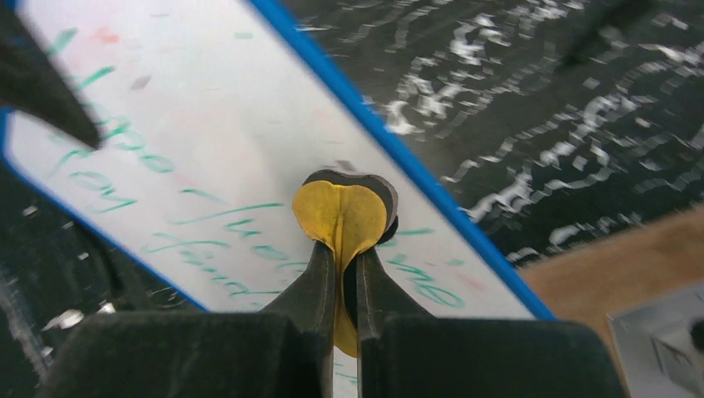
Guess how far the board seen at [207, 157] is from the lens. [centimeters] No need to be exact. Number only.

16

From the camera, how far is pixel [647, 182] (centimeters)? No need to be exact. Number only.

32

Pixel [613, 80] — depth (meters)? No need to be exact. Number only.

0.31

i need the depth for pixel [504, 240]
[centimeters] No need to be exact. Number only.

31

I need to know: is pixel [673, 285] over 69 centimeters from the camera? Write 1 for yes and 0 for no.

0

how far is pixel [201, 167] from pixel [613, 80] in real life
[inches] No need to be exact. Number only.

13

